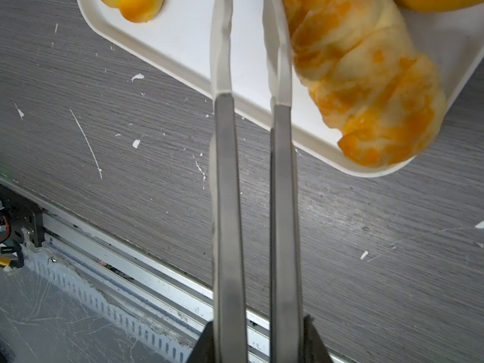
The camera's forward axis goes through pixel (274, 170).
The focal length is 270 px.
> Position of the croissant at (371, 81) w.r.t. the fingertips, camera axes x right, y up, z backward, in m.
0.058, 0.097, -0.045
